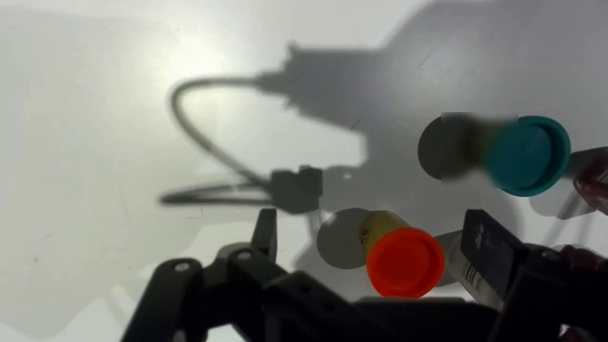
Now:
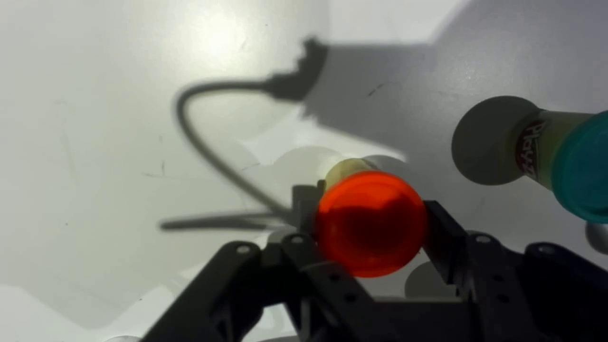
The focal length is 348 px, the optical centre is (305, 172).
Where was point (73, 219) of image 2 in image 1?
[132, 259]
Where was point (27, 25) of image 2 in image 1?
[83, 116]
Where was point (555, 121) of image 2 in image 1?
[486, 126]
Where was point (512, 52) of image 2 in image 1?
[449, 78]
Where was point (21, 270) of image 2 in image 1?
[93, 309]
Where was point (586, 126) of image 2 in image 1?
[504, 130]
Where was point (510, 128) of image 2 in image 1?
[458, 133]
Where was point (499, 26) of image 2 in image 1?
[436, 62]
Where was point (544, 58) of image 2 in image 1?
[472, 79]
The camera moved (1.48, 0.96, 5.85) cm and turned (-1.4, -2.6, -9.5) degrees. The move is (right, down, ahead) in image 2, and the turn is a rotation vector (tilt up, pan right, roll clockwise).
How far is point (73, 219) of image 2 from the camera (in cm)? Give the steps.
Same point in image 1: (132, 259)
Lens distortion: small
With the camera's turn undone = (132, 259) rotated by (1.4, 2.6, 9.5) degrees = (141, 221)
Shift in x = 141 - 73 = 68 px
Pixels from centre = 141 - 305 = -164 px
Depth = (focal length × move right - pixels from centre × move ahead) / shift = (348 × 1.48 - (-164) × 5.85) / 68 = (515.04 - (-959.4)) / 68 = 1474.44 / 68 = 21.7 cm
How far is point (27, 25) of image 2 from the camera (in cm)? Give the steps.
Same point in image 1: (83, 116)
Lens distortion: small
With the camera's turn undone = (83, 116) rotated by (1.4, 2.6, 9.5) degrees = (116, 75)
Shift in x = 116 - 27 = 89 px
Pixels from centre = 116 - 305 = -189 px
Depth = (focal length × move right - pixels from centre × move ahead) / shift = (348 × 1.48 - (-189) × 5.85) / 89 = (515.04 - (-1105.65)) / 89 = 1620.69 / 89 = 18.2 cm
